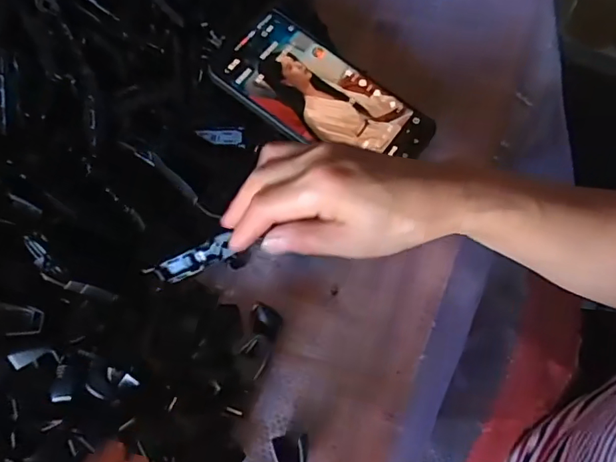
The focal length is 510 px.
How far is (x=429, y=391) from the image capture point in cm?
31.4

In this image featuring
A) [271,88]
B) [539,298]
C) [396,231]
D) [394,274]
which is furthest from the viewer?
[539,298]

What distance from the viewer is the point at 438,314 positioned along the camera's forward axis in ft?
1.095

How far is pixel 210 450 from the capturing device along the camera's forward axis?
11.52 inches

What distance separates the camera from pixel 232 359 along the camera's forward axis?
1.036 feet

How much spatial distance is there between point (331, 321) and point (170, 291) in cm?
10.8

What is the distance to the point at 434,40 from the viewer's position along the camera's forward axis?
439 mm

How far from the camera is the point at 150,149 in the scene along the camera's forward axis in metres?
0.368

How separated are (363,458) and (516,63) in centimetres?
34.2

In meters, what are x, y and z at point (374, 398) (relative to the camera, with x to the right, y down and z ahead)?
(0.040, 0.100, 0.307)

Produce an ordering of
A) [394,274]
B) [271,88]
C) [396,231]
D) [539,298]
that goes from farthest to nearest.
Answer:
[539,298] → [271,88] → [394,274] → [396,231]

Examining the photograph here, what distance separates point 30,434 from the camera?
11.22 inches

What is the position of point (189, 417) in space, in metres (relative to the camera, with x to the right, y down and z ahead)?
(-0.069, 0.109, 0.298)

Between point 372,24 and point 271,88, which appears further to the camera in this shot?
point 372,24

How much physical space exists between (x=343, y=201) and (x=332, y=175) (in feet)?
0.050

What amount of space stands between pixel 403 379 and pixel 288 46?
0.833 feet

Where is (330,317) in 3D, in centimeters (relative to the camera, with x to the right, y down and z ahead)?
(1.5, 5.6, 33.2)

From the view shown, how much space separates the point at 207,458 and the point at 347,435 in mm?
81

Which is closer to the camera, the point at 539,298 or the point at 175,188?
the point at 175,188

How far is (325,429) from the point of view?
0.986 ft

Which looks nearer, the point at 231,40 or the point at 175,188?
the point at 175,188

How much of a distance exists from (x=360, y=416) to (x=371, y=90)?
0.233 meters

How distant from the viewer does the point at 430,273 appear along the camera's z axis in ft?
1.119
